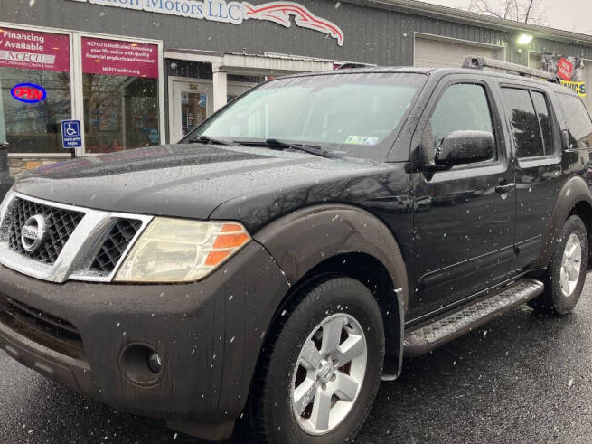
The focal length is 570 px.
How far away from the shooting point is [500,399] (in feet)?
10.0

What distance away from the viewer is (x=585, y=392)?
3.15 meters

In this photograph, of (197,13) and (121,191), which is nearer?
(121,191)

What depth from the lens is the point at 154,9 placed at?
36.1ft

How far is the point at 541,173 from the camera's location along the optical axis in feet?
12.4

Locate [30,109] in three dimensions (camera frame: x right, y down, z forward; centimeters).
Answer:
(-479, -202, 1015)

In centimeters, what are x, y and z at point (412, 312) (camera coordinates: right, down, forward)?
(58, 45, 286)

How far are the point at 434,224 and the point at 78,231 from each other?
1675mm

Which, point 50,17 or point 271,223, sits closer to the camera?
point 271,223

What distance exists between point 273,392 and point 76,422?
114cm

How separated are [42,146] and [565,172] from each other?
9165mm

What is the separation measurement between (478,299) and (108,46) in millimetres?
9439

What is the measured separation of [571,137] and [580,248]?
0.88 m

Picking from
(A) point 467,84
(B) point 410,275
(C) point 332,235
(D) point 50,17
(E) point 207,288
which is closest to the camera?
(E) point 207,288

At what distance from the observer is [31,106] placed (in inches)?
400

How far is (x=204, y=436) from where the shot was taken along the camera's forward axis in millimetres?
2029

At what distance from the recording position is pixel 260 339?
201 centimetres

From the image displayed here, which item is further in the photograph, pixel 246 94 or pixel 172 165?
pixel 246 94

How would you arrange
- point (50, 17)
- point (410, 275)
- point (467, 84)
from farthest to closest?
point (50, 17)
point (467, 84)
point (410, 275)

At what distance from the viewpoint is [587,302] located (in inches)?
194

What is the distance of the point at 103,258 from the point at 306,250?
0.74 m

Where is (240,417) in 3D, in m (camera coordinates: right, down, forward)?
(-0.21, 0.75, 2.22)

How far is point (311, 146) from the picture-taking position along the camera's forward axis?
115 inches
